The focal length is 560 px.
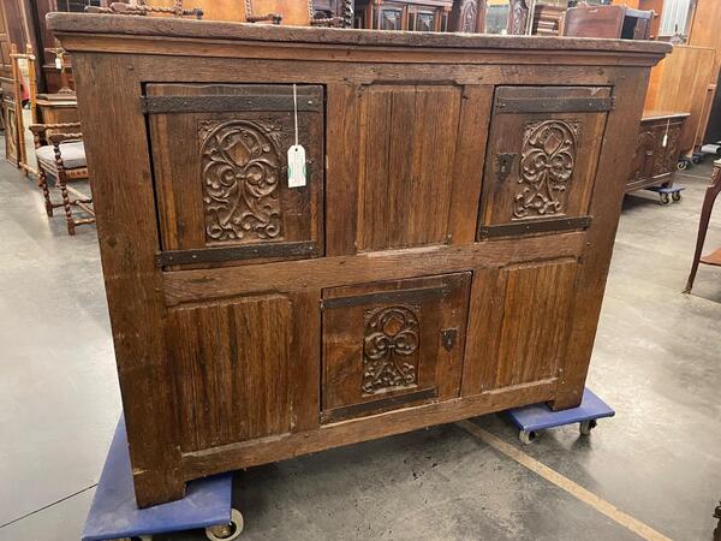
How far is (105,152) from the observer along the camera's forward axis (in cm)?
125

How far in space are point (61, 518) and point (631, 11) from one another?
503 cm

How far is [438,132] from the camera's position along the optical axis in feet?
5.03

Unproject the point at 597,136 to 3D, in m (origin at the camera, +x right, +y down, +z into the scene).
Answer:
(0.73, -0.41, 1.72)

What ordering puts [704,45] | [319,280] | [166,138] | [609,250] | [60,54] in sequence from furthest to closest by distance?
[704,45], [60,54], [609,250], [319,280], [166,138]

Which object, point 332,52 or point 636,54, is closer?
point 332,52

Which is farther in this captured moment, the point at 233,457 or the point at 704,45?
the point at 704,45

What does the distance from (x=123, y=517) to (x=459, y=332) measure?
109cm

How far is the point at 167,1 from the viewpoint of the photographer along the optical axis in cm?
188

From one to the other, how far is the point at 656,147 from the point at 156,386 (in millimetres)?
4930

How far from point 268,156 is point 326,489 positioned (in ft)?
3.52

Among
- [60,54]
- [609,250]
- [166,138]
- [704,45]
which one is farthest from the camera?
[704,45]

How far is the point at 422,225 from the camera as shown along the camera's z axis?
1610 mm

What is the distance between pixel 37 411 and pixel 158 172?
1.37 meters

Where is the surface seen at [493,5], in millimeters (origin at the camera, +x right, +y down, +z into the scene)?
(1443, -2880, 6102)

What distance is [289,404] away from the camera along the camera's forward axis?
1.64 m

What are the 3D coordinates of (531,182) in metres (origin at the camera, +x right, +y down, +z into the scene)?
(0.52, -0.27, 1.69)

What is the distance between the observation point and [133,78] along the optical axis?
122cm

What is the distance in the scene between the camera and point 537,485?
1.84 meters

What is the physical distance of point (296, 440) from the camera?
168cm

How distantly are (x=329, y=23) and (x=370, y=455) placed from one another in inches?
63.1

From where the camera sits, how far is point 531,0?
3143mm

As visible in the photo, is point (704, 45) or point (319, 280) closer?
point (319, 280)
